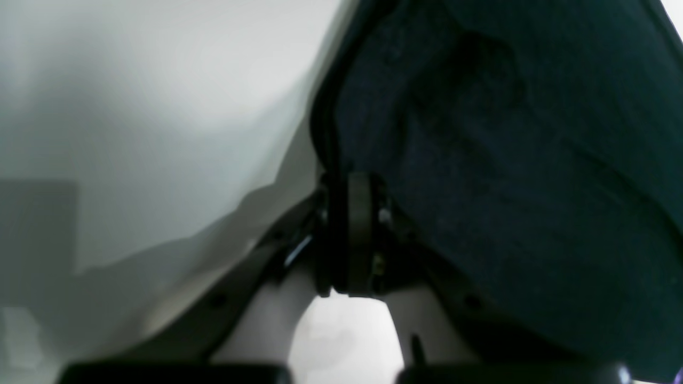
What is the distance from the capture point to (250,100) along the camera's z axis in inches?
4.23

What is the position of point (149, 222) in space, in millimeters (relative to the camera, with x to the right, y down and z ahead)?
(-67, 9, 98)

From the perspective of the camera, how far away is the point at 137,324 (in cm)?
10.0

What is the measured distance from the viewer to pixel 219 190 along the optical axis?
0.345 feet

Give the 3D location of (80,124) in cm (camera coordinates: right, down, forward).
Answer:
(-8.4, -2.2, 9.0)

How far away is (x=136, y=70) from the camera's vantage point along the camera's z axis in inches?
3.69

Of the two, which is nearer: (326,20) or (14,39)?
(14,39)

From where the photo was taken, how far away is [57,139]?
0.09m

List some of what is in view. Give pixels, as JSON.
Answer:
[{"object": "black T-shirt", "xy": [506, 159]}]

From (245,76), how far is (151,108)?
33 millimetres

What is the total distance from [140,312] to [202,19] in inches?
4.10

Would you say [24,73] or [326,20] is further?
[326,20]

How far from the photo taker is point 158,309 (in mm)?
101

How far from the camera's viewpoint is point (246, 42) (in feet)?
0.35

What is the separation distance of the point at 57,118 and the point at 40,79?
1.2 cm

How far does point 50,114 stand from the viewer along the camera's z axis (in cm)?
8.7

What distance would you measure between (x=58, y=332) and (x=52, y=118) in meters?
0.07
